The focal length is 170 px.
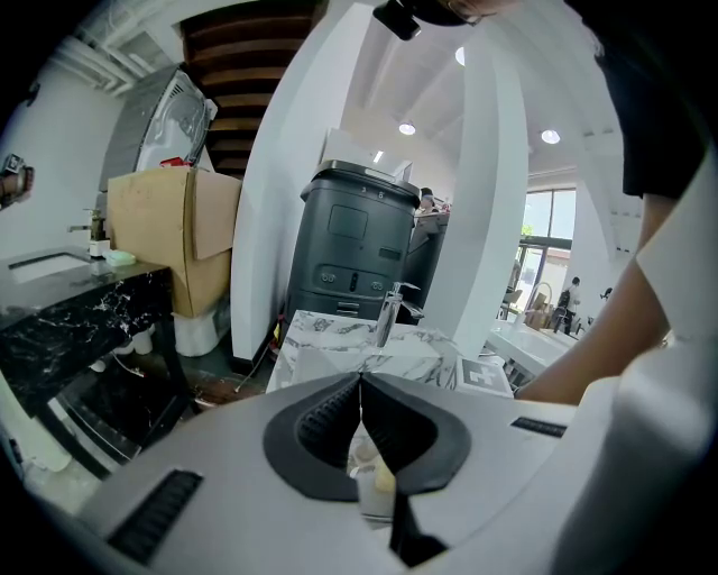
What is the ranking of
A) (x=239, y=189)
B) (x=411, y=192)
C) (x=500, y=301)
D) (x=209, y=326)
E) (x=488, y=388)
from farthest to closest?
1. (x=209, y=326)
2. (x=411, y=192)
3. (x=500, y=301)
4. (x=239, y=189)
5. (x=488, y=388)

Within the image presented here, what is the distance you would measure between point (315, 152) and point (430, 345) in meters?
1.581

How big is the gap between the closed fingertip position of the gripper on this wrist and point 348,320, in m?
0.343

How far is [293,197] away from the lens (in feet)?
3.042

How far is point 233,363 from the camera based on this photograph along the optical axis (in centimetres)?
67.2

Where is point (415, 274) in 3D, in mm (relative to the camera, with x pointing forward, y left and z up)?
(1089, -382, 99)

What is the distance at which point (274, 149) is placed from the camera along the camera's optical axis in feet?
1.596

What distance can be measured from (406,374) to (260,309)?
0.704 meters

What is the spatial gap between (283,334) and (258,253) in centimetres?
40.8

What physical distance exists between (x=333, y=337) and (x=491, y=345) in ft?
2.311

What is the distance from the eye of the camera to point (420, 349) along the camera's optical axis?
1.476ft

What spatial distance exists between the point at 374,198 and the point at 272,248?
0.537 metres

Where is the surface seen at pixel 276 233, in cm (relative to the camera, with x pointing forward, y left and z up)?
(78.7, 41.3, 28.7)

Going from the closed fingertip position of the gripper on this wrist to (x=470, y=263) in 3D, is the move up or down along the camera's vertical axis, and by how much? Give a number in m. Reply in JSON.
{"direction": "up", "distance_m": 0.146}

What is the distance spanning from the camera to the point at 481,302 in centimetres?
53.5

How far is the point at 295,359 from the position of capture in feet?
0.824

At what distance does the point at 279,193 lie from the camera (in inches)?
27.32

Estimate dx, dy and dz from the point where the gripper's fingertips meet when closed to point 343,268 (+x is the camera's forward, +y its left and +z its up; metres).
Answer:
(0.617, 0.070, 0.143)

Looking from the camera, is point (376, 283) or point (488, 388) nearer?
point (488, 388)

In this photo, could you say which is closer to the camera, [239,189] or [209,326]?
[239,189]

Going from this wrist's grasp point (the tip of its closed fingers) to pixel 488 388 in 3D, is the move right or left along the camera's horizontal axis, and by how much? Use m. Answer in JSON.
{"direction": "right", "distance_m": 0.129}

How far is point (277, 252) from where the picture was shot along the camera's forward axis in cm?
87.3

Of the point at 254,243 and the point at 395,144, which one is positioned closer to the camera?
the point at 254,243

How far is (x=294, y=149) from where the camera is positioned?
0.687m

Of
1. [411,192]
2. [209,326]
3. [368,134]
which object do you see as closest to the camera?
[411,192]

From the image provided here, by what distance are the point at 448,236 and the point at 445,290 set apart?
0.239 meters

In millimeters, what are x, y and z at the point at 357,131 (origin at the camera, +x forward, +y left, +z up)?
(2447, 14, 2894)
